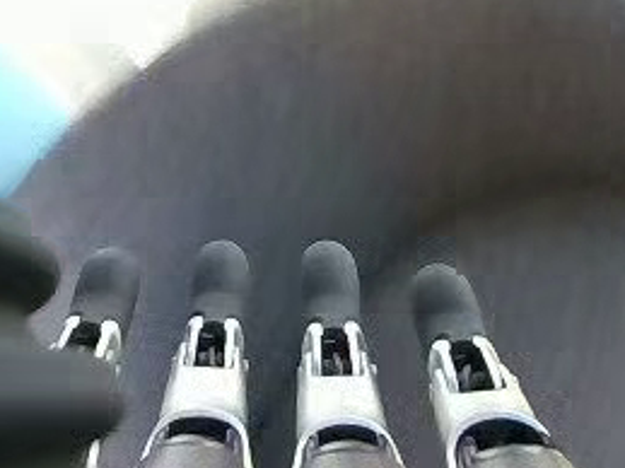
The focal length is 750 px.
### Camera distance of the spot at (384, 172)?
Approx. 84.8 centimeters.

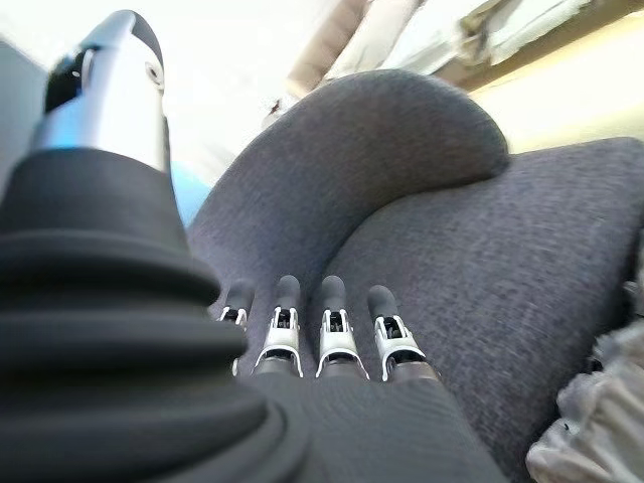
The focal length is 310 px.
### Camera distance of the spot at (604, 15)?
Approx. 88.9 centimeters.

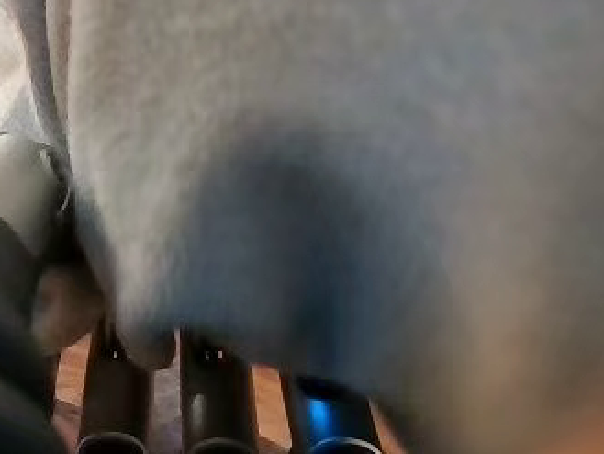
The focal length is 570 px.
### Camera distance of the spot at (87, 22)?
Approx. 7.9 centimeters.

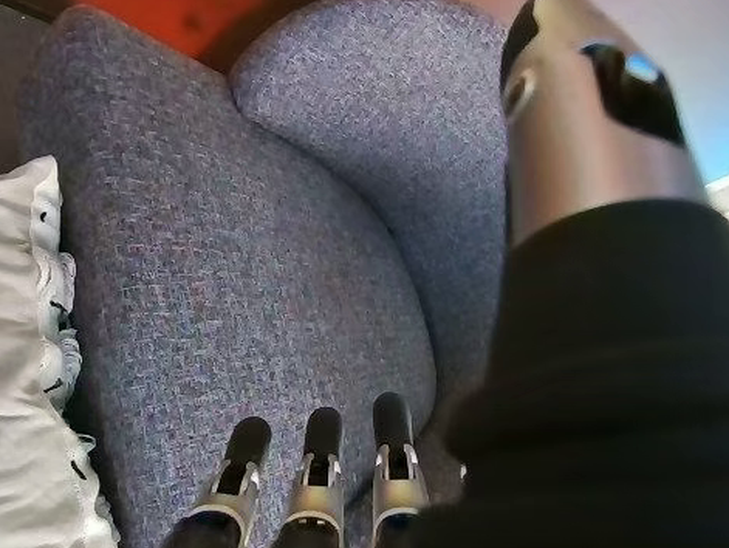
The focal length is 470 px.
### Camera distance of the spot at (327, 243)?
Approx. 62.5 centimeters.

